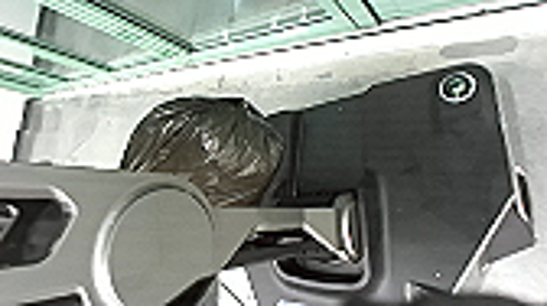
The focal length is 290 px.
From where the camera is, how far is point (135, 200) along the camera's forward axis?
0.22m

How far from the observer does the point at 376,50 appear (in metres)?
0.86

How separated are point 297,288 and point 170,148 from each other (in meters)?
0.38

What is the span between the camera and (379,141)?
57.1 cm

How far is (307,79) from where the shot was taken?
1.00 metres

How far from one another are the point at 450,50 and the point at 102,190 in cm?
83.1

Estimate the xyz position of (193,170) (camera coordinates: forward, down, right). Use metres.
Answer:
(0.450, 0.028, -0.121)

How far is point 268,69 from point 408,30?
503 mm

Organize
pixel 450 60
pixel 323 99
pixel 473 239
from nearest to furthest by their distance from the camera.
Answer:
pixel 473 239 → pixel 450 60 → pixel 323 99

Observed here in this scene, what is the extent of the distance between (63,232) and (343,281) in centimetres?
48.4

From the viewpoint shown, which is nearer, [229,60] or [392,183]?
[392,183]

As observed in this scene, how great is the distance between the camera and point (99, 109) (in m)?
2.14

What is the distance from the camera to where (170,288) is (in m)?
0.23

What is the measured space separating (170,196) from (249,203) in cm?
25.5

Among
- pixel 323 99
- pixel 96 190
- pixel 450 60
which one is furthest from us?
pixel 323 99

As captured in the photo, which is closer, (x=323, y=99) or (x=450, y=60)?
(x=450, y=60)

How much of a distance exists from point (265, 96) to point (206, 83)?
392mm

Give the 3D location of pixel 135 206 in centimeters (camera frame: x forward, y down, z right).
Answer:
(21.4, 3.9, -10.0)

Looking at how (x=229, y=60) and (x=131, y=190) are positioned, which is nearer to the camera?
(x=131, y=190)

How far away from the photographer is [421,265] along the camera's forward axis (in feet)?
1.60

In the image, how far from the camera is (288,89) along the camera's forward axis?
104.5cm

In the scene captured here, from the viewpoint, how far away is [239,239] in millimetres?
308

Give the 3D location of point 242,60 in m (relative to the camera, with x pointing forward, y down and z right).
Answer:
(1.225, -0.386, -0.126)
